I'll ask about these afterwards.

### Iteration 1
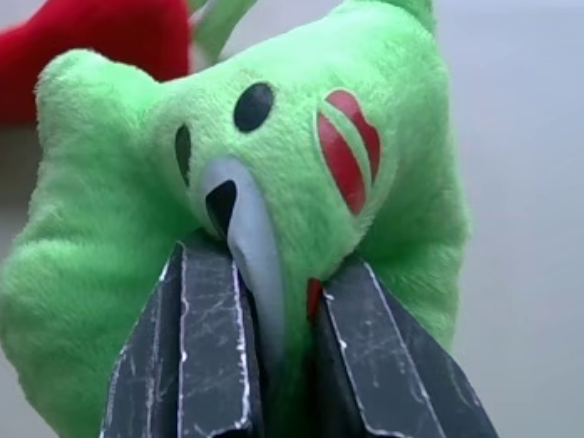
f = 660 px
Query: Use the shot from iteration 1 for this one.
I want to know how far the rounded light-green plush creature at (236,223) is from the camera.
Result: The rounded light-green plush creature at (236,223) sits about 79 millimeters away.

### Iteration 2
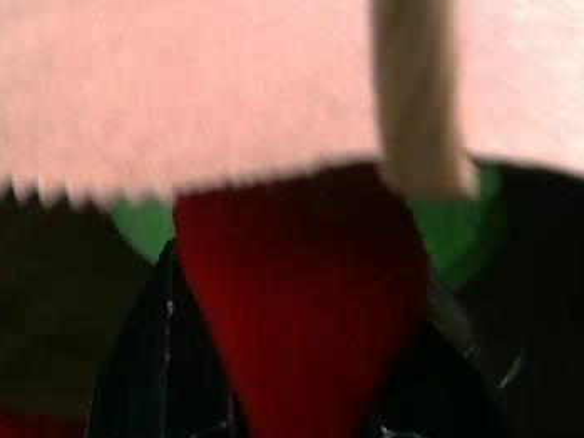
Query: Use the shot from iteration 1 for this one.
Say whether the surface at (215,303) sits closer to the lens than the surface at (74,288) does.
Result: yep
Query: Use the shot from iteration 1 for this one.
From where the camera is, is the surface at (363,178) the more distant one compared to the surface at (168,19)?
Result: nope
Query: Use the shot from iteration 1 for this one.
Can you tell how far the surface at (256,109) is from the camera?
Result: It's roughly 84 millimeters from the lens.
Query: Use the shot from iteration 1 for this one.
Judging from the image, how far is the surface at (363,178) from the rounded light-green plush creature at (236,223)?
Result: Looks like 17 millimeters.
